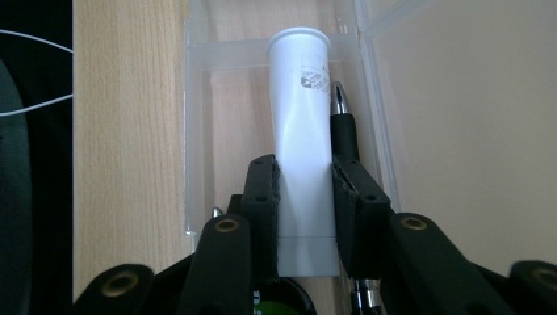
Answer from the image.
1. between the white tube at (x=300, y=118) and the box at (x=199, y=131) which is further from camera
The box, it's more distant.
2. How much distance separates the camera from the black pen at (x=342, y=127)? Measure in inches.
Somewhere near 4.0 in.
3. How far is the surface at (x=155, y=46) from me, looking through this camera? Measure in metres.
0.134 m or so.
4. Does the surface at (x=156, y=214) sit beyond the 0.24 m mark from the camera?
No.
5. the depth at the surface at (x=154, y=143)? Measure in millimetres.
That's 125 mm.
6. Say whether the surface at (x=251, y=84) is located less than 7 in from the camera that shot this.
Yes.
